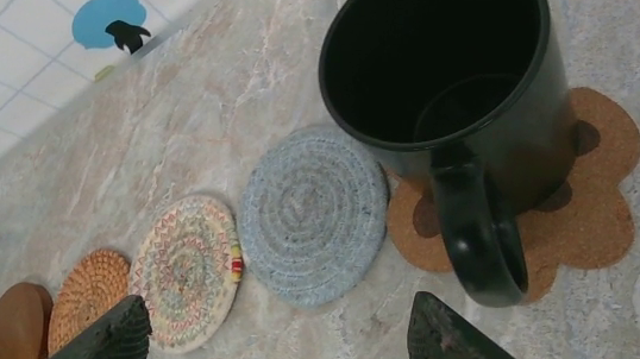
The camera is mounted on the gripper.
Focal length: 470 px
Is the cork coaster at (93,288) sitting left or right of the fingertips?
left

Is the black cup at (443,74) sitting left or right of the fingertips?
right

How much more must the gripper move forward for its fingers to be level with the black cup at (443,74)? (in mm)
~158 mm

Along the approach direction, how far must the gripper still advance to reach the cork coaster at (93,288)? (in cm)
~21.8 cm

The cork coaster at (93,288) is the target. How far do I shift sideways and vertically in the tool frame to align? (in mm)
147 mm to the left / 194 mm down

